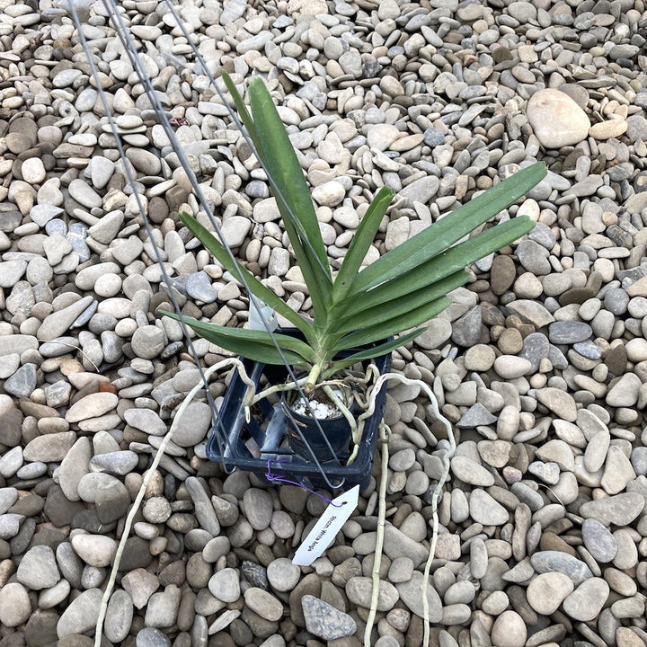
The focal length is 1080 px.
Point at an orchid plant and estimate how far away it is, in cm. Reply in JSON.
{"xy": [353, 288], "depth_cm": 93.3}
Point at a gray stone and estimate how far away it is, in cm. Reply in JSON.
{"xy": [561, 565], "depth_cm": 94.1}
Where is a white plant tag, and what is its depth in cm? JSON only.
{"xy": [326, 527], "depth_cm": 92.3}
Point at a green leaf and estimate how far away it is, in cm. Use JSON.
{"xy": [292, 198], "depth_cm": 92.8}
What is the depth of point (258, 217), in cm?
120.8
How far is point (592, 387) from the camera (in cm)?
106.5
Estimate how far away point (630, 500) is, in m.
0.978
